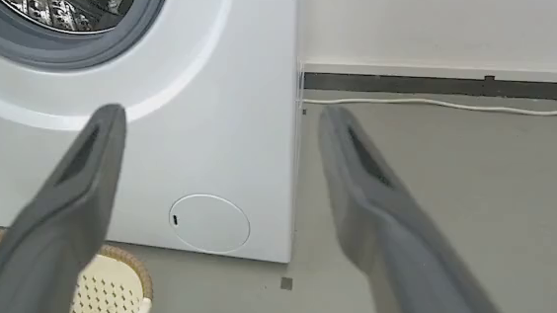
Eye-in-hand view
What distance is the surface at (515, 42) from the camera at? 103.7 cm
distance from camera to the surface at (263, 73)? 52.4 cm
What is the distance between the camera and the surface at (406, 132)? 102.0 cm
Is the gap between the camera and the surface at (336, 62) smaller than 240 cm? Yes
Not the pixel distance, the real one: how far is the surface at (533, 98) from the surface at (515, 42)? 14.0 cm
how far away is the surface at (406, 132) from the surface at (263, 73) 56.7 cm
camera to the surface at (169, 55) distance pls 54.1 cm
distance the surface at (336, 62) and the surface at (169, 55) 62.0 cm
